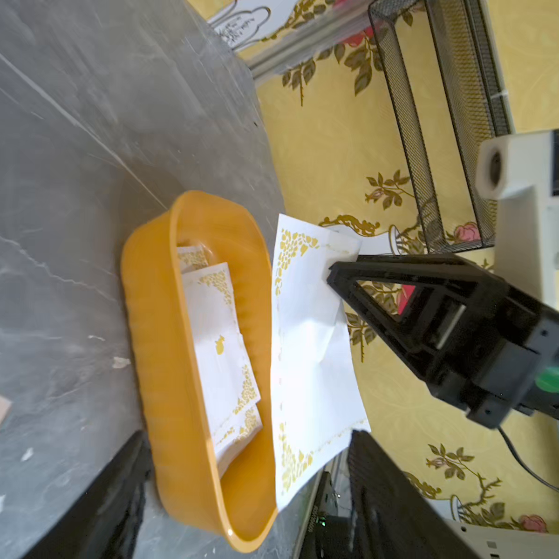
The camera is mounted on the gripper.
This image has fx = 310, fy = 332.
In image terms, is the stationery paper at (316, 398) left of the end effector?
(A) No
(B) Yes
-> A
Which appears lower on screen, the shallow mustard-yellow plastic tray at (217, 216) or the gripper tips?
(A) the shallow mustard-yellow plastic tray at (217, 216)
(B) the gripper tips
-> B
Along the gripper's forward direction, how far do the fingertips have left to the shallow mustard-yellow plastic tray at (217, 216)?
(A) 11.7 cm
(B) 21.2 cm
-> B
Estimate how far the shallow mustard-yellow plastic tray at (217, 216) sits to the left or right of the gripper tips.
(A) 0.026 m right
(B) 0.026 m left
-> B
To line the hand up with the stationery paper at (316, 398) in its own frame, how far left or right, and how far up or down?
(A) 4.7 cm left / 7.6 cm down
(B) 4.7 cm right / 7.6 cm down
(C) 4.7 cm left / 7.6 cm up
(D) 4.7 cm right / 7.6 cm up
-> B
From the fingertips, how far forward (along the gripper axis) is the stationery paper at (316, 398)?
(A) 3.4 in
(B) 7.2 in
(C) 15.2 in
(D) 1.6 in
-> A
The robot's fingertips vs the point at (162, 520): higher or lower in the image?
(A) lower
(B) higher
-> B
